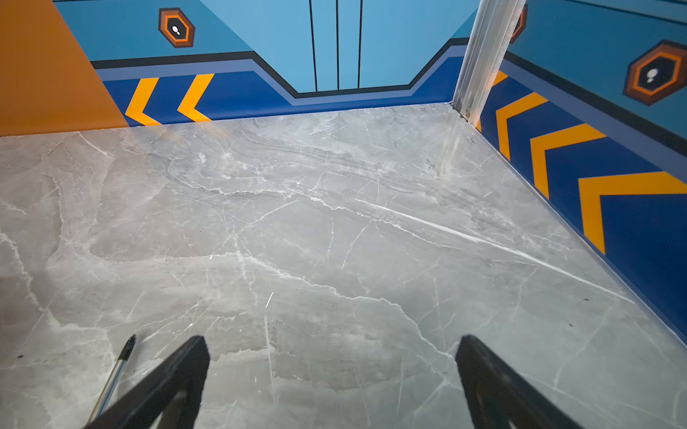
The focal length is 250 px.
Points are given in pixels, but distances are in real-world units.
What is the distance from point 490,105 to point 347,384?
1.471ft

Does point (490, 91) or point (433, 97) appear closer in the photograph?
point (490, 91)

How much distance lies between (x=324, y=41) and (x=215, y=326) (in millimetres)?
382

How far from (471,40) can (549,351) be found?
1.388ft

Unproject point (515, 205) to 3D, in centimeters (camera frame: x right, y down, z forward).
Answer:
(18.0, -0.9, 26.2)

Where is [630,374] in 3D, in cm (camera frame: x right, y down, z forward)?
(18.4, 9.6, 16.5)

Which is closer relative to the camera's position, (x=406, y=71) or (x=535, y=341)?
(x=535, y=341)

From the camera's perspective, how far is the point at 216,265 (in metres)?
0.21

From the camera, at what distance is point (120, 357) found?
16.4cm

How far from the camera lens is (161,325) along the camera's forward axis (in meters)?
0.18

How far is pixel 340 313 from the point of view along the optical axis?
18.8 centimetres

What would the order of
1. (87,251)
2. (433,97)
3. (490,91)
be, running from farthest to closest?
(433,97) → (490,91) → (87,251)

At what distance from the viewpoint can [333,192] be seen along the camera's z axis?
27.4cm

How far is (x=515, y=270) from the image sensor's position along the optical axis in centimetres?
21.2

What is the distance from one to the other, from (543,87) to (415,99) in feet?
0.61

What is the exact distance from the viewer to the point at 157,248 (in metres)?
0.23

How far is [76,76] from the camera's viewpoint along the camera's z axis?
1.147 feet

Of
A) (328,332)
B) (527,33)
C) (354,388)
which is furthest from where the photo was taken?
(527,33)

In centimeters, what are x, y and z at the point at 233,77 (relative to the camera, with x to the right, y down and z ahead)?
(-17.6, -20.5, 38.2)

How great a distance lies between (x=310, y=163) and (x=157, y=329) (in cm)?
21.2

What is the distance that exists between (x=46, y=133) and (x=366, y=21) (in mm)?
547

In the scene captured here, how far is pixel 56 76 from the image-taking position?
13.62 inches

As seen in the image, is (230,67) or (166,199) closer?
(166,199)
